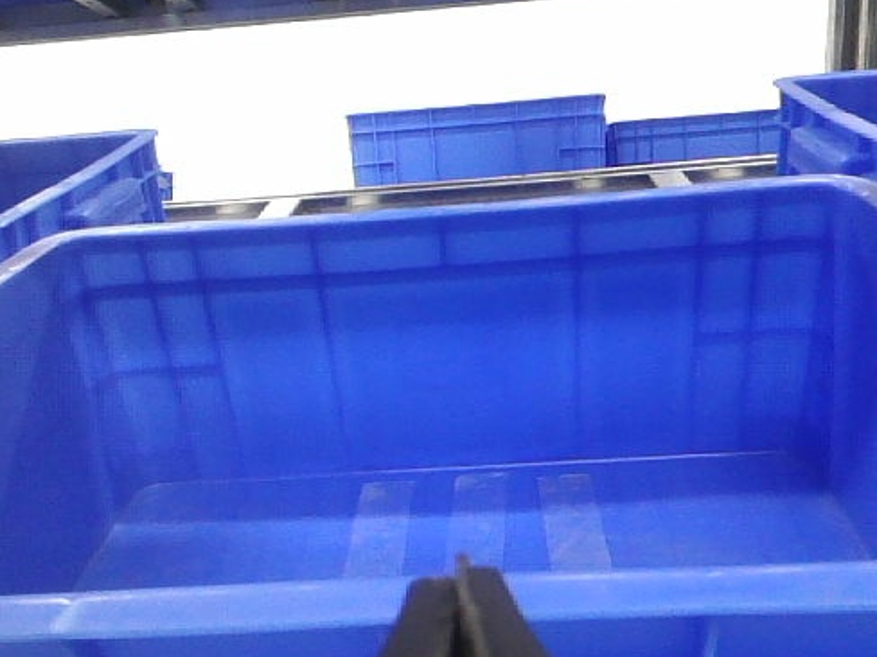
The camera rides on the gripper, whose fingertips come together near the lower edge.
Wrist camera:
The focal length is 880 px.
| fingertip distance (the empty blue box seen at <464, 607>) (centimetres) | 1.8 |
